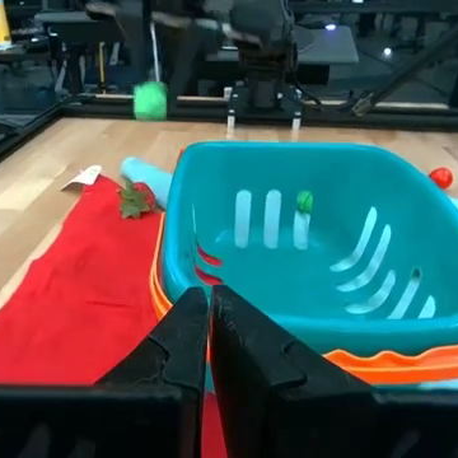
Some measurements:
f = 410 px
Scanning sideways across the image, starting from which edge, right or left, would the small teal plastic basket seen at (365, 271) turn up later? Left
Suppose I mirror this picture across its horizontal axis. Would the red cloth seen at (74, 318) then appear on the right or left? Left
